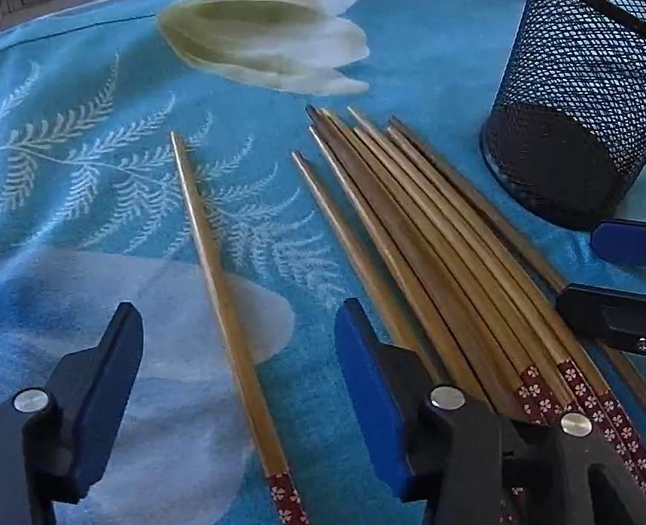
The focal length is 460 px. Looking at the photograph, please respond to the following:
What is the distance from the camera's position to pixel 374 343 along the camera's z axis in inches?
3.99

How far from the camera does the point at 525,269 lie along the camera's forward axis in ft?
0.541

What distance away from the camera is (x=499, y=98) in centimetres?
18.7

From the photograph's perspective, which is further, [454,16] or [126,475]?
[454,16]

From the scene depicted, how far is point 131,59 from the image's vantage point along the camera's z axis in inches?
7.99

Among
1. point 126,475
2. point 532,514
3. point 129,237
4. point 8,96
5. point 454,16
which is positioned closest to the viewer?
point 532,514

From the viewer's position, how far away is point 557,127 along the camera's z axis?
158mm

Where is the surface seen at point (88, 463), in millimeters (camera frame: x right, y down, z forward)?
(-38, 37, 67)

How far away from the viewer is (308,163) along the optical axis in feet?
0.602

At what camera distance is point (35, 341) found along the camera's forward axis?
12.4 cm

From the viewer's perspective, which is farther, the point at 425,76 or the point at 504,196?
the point at 425,76

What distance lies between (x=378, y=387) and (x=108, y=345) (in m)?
0.057

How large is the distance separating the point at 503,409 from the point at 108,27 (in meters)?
0.261

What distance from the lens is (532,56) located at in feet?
0.501

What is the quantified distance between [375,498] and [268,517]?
0.029 m

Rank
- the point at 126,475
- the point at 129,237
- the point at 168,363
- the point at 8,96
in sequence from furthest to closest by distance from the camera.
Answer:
the point at 8,96, the point at 129,237, the point at 168,363, the point at 126,475

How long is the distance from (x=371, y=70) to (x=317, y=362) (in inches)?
6.35

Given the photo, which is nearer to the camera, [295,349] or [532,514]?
[532,514]

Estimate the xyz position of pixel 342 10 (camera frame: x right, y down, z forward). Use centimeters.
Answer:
(1.7, -15.6, 25.8)

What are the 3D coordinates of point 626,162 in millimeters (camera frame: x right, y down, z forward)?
(126, -34, 155)

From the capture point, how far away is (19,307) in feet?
0.424

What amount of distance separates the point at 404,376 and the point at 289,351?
54mm

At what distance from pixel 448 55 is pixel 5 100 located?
247 mm
